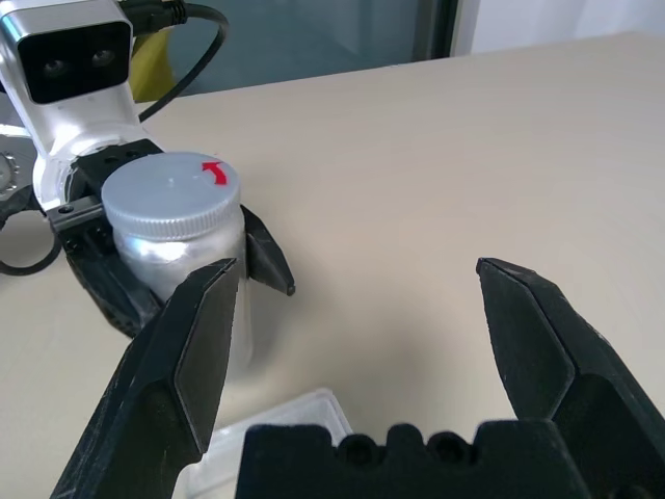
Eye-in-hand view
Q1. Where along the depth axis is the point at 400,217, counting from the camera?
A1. 40.6cm

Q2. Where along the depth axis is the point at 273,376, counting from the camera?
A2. 28.3cm

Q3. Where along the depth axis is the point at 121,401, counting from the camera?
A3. 6.7cm

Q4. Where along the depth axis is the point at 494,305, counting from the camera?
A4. 11.1cm

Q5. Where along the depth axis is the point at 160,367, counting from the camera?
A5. 7.3cm

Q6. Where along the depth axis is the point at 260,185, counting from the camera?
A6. 45.9cm

